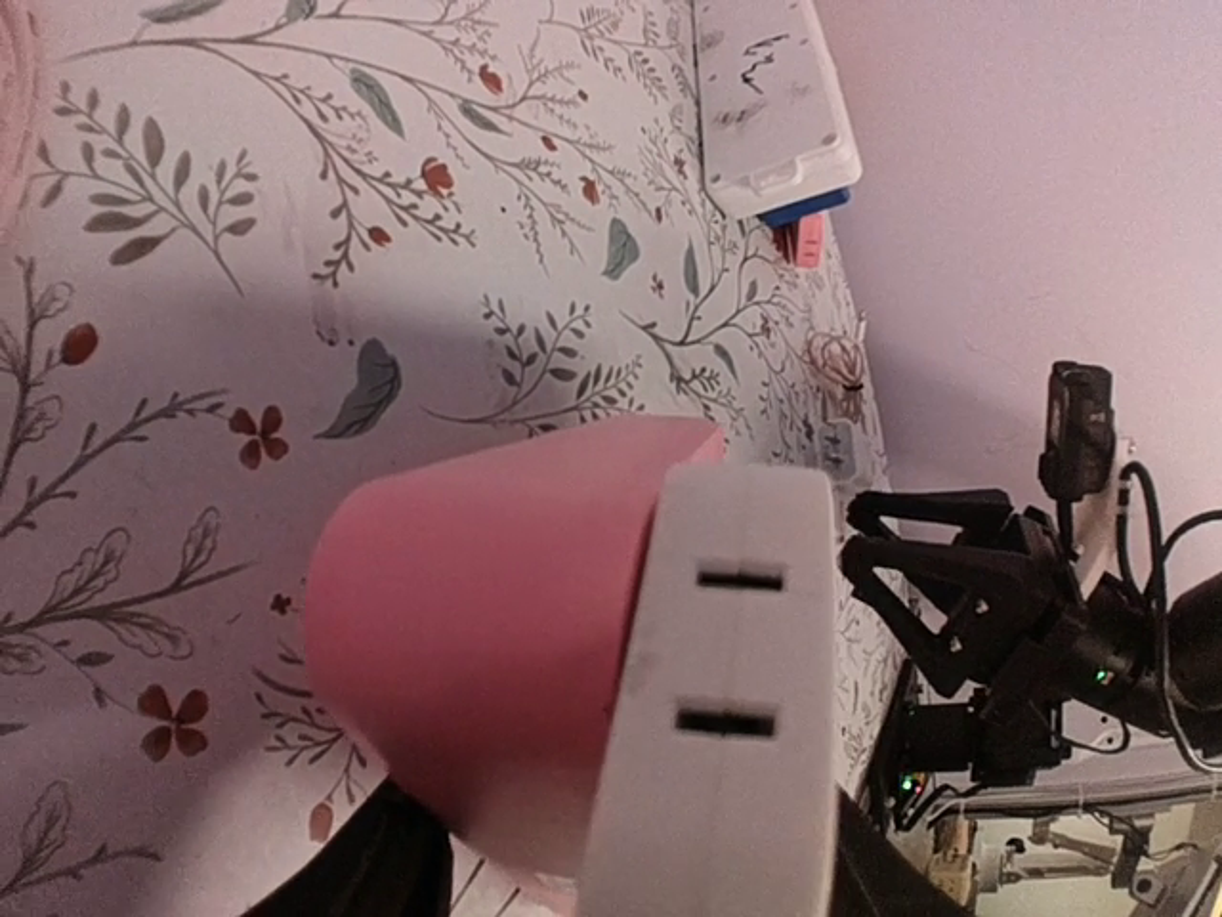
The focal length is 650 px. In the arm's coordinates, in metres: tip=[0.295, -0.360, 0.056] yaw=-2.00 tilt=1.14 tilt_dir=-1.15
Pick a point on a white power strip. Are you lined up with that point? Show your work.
White power strip: at (715, 810)
Going straight down, the gripper lands at: (398, 743)
Gap right in the picture ≈ -0.034 m (measured in the arm's xy plane; from this camera angle, the point appears right of the landing spot)
Gap up in the picture ≈ 0.007 m (measured in the arm's xy plane; from this camera angle, the point appears below the landing spot)
Picture right, in the arm's axes = (cos(yaw), sin(yaw)) = (cos(-2.00), sin(-2.00)) = (-0.416, -0.909)
Picture up, in the arm's axes = (-sin(yaw), cos(yaw)) = (0.909, -0.416)
Move = gap right × picture right + gap up × picture up = -0.034 × (-0.416, -0.909) + 0.007 × (0.909, -0.416) = (0.021, 0.028) m
Target = tip + move = (0.295, -0.360) + (0.021, 0.028) = (0.316, -0.332) m
Length of the move = √(0.021² + 0.028²) = 0.035 m
Lined up (within 0.02 m)? 0.035 ≥ 0.02, so no
